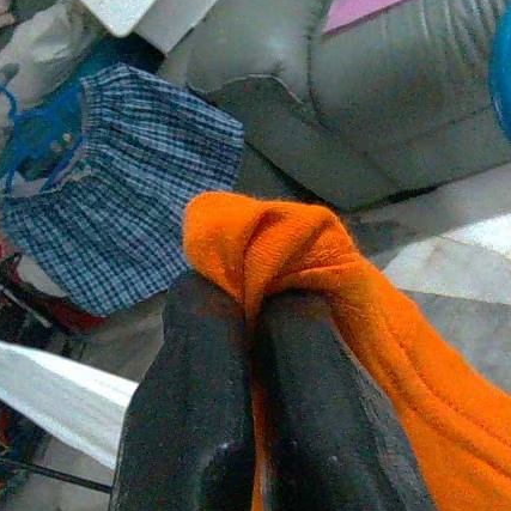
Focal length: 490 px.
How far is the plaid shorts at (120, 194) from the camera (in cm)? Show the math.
True size ~ 43.1 cm
Endpoints: (62, 286), (187, 91)
Size in pixels = sqrt((187 - 62)**2 + (286 - 91)**2) = 232 px
Depth = focal length * true size / size in pixels = 490 * 43.1 / 232 = 91.0 cm
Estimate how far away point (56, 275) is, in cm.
91.7
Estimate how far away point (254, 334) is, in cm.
8.2
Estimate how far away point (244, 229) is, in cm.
7.9
